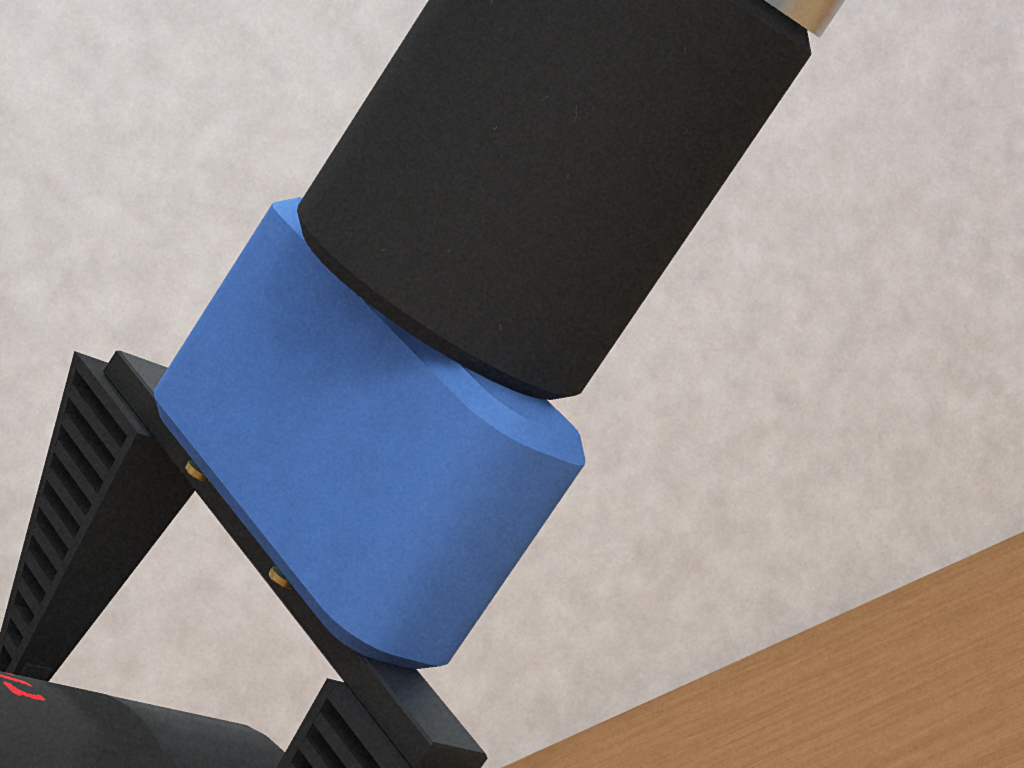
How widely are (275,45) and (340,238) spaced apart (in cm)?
318.8

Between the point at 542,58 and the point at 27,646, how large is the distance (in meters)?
0.17

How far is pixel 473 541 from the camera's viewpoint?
368mm

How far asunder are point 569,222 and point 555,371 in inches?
1.10

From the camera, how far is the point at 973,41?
4044 mm

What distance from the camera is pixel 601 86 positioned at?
1.169 ft

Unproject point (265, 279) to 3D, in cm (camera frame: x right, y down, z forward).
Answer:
(-4.5, -1.9, 40.5)

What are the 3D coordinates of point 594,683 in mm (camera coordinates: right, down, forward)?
(140, 509, 3781)

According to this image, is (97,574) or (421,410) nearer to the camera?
(421,410)

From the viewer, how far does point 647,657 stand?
382.1cm

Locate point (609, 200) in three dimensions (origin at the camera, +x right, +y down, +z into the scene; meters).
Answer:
(0.016, -0.030, 0.363)

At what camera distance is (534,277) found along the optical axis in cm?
36.5

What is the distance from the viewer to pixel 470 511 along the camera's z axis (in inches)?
14.37

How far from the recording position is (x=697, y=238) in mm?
3826

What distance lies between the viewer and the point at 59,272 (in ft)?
11.07

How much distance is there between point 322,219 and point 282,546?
5.7cm

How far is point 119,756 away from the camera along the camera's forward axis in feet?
1.31

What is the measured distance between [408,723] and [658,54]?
0.12 m

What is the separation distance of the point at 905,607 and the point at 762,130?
873mm
